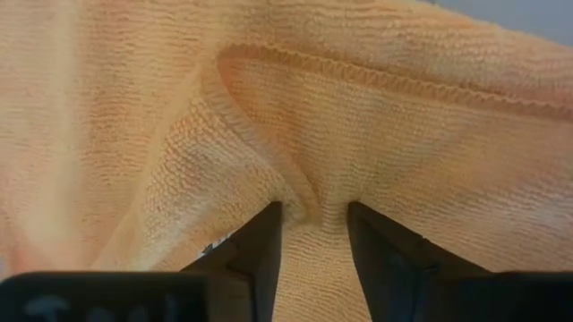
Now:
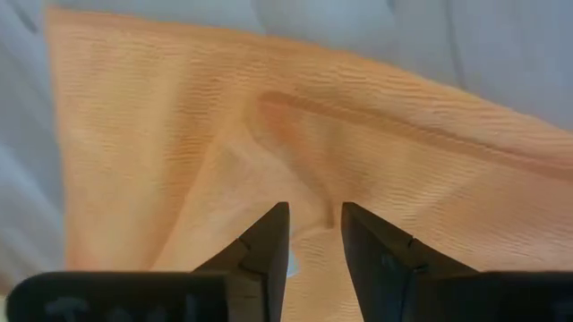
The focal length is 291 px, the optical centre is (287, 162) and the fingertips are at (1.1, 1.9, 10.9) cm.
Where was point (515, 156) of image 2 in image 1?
[506, 97]
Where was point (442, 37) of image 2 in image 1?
out of view
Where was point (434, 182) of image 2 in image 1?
[409, 140]
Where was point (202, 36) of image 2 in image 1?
out of view
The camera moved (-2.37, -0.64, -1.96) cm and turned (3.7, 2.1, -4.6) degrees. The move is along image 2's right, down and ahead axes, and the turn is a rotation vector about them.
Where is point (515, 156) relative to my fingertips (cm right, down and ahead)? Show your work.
Same point in image 1: (506, 97)
Lens distortion: small
Corrected for the turn = (506, 97) rotated by (-3.7, -2.1, 4.6) degrees = (491, 135)
Disparity in x = 491 - 515 = -24 px
Pixels from centre = 491 - 287 = 204 px
Depth = (focal length * move right - pixels from centre * move ahead) / disparity = (291 * (-2.37) - 204 * (-1.96)) / (-24) = (-689.67 - (-399.84)) / (-24) = -289.83 / (-24) = 12.1 cm
Right of the camera = (x - centre x) * depth / focal length = (515 - 287) * 12.1 / 291 = 9.5 cm
Down from the camera = (y - centre y) * depth / focal length = (156 - 162) * 12.1 / 291 = -0.2 cm
From the fingertips = (right, down, depth) - fingertips = (9.5, -0.2, 12.1) - (1.1, 1.9, 10.9) = (8.4, -2.1, 1.2) cm
Between the fingers? no
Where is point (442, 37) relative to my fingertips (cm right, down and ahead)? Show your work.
Same point in image 1: out of view, so can't triangulate
Estimated depth: about 10.8 cm
Right of the camera = (x - centre x) * depth / focal length = (442 - 287) * 10.8 / 291 = 5.8 cm
Down from the camera = (y - centre y) * depth / focal length = (37 - 162) * 10.8 / 291 = -4.6 cm
From the fingertips = (right, down, depth) - fingertips = (5.8, -4.6, 10.8) - (1.1, 1.9, 10.9) = (4.7, -6.5, -0.1) cm
Between the fingers? no
